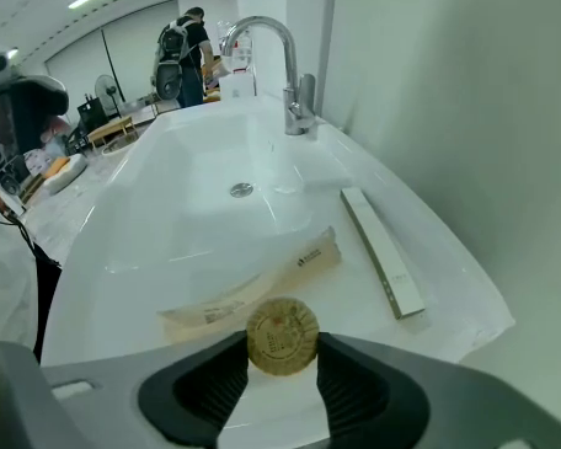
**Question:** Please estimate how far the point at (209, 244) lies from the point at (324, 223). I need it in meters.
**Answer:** 0.248 m

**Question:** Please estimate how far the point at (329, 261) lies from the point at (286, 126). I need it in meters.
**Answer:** 0.374 m

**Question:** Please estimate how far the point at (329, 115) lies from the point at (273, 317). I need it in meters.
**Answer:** 0.667 m

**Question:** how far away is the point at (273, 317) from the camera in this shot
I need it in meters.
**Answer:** 0.096 m

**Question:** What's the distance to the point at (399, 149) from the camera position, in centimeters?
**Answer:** 34.0 cm

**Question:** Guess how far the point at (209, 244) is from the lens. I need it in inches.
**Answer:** 14.9 in

